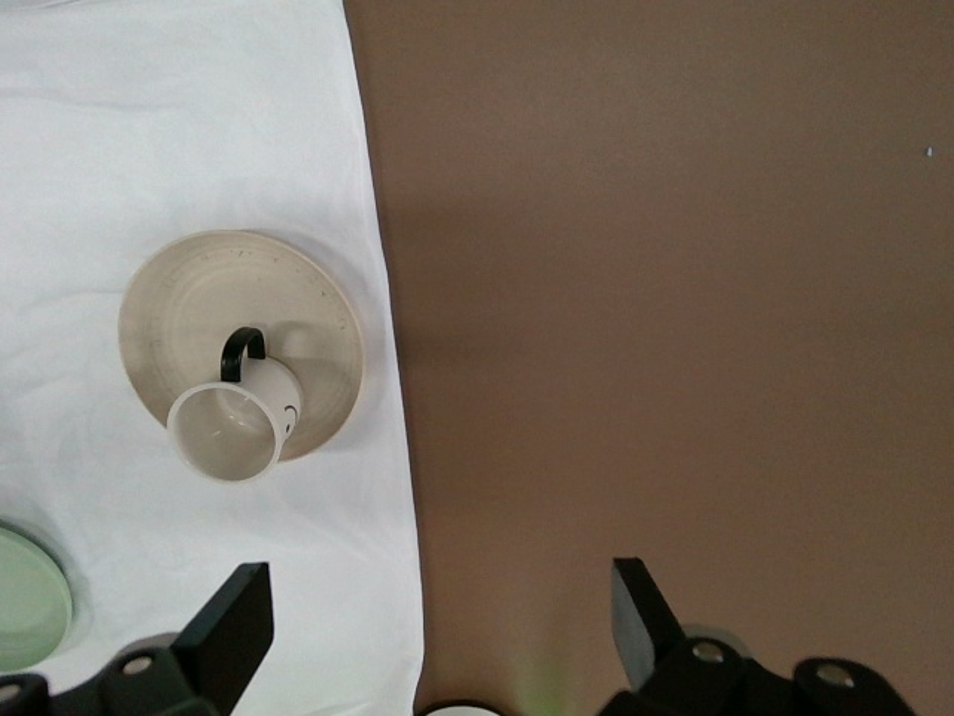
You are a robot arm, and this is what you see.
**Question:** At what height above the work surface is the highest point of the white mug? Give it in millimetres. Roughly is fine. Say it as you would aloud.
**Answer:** ninety-four millimetres

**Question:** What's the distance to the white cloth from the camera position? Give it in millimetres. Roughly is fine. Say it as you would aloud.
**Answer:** four hundred eighty-four millimetres

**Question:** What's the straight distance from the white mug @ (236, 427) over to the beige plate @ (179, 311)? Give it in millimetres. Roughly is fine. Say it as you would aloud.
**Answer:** one hundred twenty-two millimetres

